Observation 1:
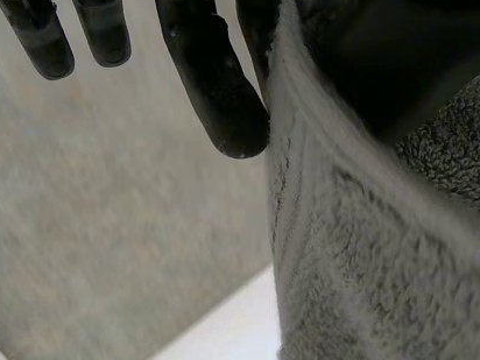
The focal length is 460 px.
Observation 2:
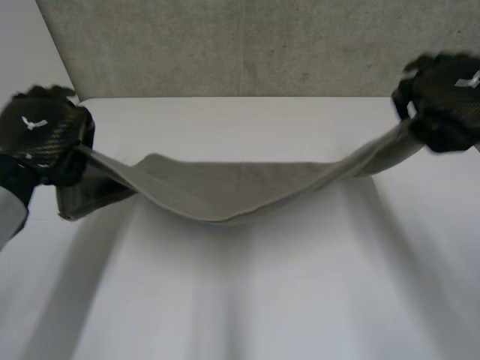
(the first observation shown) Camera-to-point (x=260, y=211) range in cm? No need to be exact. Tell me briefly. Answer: Somewhere near 76cm.
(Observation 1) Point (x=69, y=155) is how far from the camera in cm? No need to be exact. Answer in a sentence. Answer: It's roughly 69cm from the lens.
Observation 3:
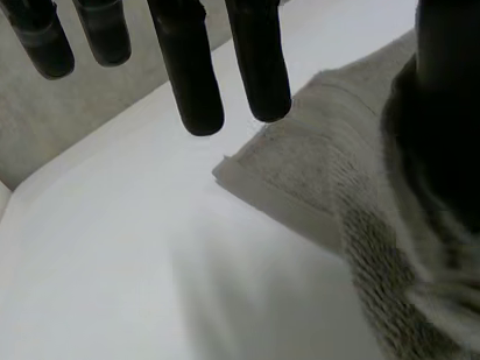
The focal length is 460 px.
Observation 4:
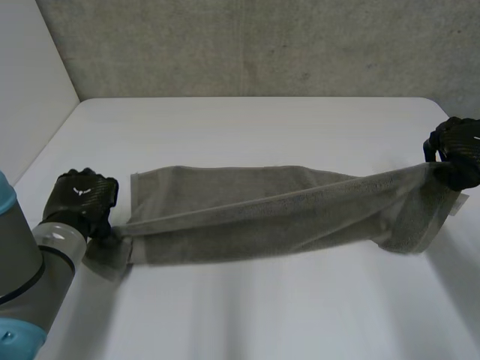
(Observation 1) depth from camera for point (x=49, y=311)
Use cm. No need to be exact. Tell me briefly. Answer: 70cm, roughly.
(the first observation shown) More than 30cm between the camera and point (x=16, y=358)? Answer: yes
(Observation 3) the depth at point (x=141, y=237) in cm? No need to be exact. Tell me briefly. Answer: Depth: 38cm.
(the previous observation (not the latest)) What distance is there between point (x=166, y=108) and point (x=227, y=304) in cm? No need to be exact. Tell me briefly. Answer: approx 40cm
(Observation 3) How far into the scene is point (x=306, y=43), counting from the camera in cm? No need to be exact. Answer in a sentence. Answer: Point (x=306, y=43) sits about 54cm away.
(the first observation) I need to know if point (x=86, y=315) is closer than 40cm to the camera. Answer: no
